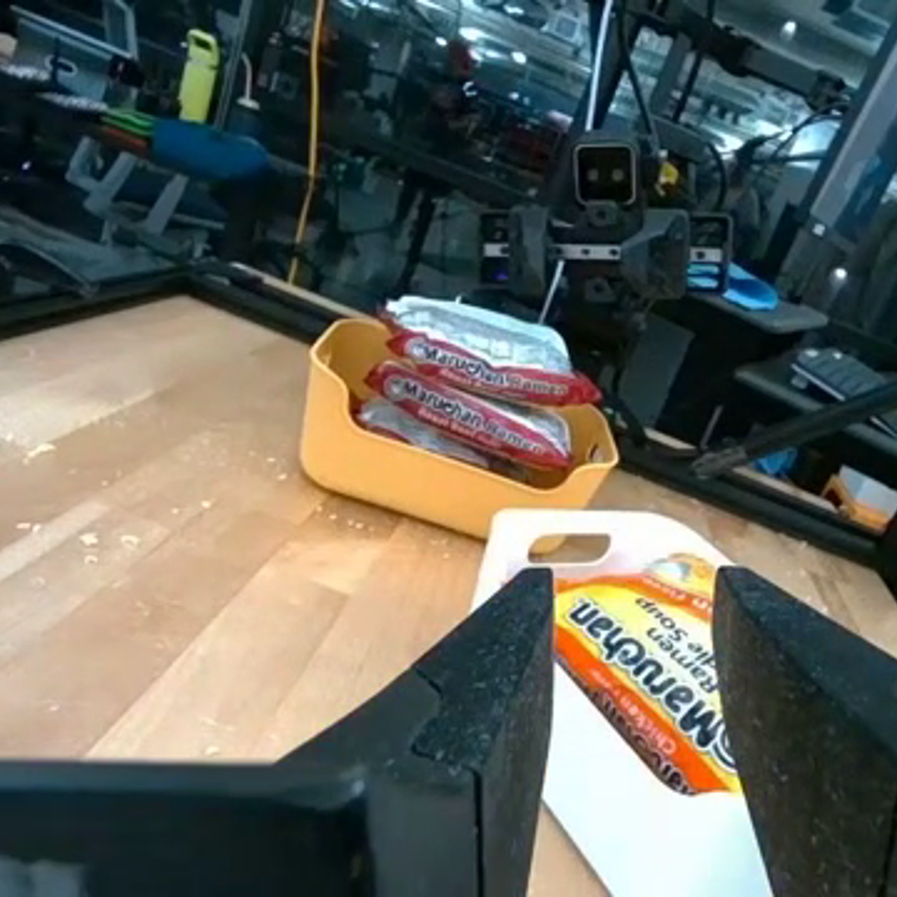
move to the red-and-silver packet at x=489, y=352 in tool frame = 5 cm left / 5 cm down / 40 cm forward
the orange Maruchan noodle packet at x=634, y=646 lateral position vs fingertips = 2 cm right
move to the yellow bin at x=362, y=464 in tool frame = 13 cm left / 12 cm down / 37 cm forward
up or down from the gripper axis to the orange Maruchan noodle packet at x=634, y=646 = down
